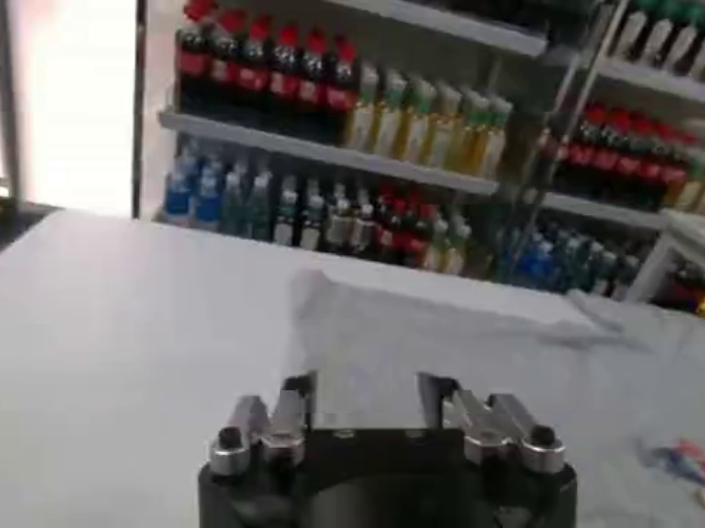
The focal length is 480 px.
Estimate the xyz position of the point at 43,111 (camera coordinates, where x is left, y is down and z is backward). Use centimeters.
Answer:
(109.3, -54.1, -165.1)

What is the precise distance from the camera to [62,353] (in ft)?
1.019

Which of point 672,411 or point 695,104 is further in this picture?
point 695,104

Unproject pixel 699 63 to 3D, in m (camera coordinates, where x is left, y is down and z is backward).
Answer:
(-0.910, -0.525, -1.257)

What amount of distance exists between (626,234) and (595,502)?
1514 mm

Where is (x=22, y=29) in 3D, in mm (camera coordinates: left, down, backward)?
(1085, -771, -1533)

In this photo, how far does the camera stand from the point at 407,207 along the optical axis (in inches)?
53.38

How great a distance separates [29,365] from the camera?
0.296 meters

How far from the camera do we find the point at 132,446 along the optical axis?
0.862 ft

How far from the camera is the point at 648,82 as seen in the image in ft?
4.025

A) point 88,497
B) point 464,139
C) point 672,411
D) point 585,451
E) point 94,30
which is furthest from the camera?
point 94,30

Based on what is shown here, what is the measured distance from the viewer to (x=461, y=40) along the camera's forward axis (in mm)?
1430

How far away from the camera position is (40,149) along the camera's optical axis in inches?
67.45

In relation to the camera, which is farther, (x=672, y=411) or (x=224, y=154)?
(x=224, y=154)

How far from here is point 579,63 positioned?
107.0cm

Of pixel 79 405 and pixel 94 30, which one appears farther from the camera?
pixel 94 30

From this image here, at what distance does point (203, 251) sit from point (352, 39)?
111.1 cm

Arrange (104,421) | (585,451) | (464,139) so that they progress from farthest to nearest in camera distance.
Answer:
(464,139), (585,451), (104,421)

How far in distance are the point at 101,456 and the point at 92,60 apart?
1720mm

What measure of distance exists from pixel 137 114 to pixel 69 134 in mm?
862

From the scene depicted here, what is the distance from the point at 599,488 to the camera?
1.046 ft

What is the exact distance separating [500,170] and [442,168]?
163 millimetres
